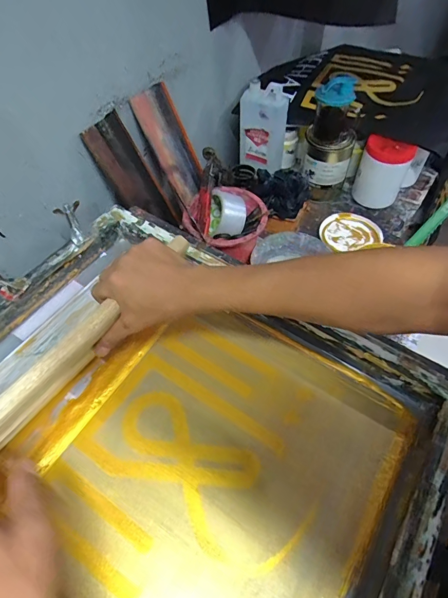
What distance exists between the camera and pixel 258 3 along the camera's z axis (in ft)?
2.552

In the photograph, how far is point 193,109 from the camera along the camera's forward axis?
0.900 metres

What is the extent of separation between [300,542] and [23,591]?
9.97 inches

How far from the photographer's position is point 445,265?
11.09 inches

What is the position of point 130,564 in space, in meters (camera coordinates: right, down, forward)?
(-0.090, 0.254, 0.356)

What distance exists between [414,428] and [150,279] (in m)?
0.342

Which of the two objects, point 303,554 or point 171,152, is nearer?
point 303,554

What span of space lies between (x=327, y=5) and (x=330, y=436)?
77.1cm

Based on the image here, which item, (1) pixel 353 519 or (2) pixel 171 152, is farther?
(2) pixel 171 152

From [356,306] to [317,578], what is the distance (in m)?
0.259

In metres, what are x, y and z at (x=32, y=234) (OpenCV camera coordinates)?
(-0.334, -0.112, 0.647)

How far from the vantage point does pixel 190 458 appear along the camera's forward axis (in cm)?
41.0

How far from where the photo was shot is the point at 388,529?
1.208ft

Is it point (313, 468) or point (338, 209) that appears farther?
point (338, 209)

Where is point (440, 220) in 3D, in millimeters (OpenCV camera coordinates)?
(343, -125, 589)

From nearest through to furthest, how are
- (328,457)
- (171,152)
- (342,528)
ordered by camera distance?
(342,528) → (328,457) → (171,152)

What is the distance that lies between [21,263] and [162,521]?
0.498 meters

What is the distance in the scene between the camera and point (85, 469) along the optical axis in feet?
1.320

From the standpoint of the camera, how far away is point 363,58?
973mm

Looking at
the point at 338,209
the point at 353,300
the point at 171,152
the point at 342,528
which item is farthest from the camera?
the point at 338,209

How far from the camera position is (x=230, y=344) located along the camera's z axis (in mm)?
493

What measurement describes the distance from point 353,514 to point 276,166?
2.487 ft

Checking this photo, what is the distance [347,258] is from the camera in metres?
0.335
